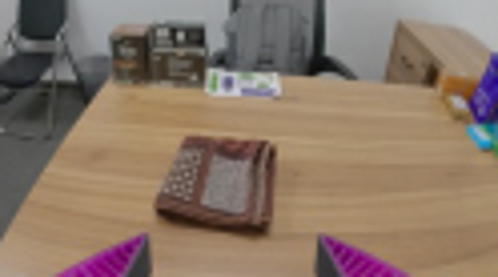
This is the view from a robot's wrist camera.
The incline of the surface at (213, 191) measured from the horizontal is 9°.
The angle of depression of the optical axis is 37°.
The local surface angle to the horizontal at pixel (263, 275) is 0°.
